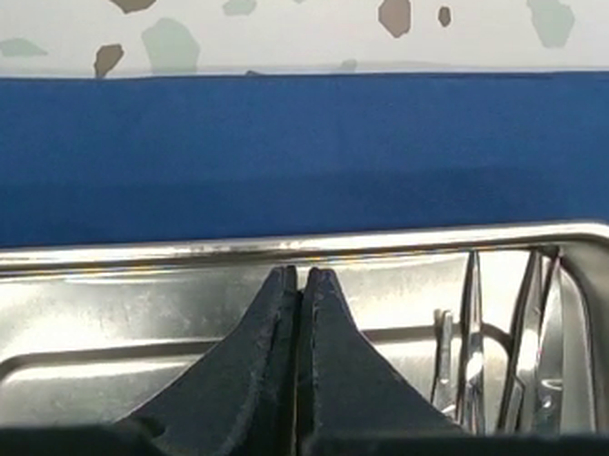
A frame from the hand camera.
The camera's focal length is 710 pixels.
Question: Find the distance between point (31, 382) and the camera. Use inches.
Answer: 9.1 in.

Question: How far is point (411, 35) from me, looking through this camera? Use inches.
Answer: 9.7 in.

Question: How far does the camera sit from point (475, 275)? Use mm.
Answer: 239 mm.

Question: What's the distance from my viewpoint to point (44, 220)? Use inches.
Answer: 8.9 in.

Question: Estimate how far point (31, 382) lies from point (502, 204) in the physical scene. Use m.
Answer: 0.163 m.

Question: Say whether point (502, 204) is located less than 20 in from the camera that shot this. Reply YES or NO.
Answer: YES.

